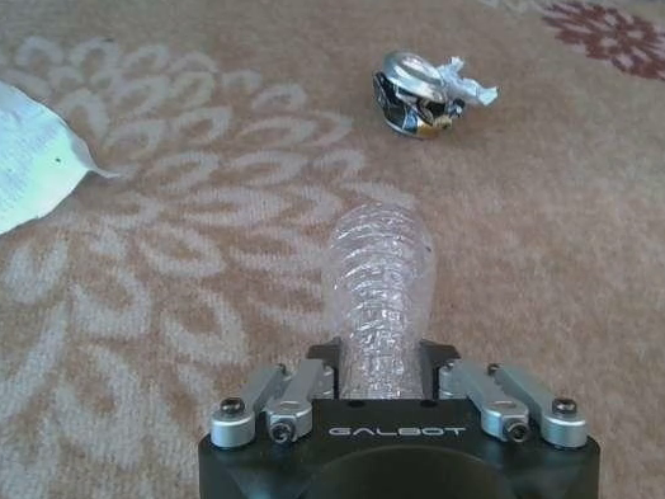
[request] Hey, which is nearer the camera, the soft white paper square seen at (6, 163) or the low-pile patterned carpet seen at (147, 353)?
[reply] The low-pile patterned carpet sits closer.
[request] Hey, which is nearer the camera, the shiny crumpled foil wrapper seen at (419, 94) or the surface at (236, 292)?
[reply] The surface at (236, 292) sits closer.
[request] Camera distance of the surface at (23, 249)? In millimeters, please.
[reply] Its depth is about 282 millimeters.
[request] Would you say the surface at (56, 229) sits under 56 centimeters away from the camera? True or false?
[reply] True.
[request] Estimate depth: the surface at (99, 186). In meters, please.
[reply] Somewhere near 0.322 meters.
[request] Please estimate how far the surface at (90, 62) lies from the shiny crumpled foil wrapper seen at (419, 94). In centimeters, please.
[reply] Close to 27.2 centimeters.
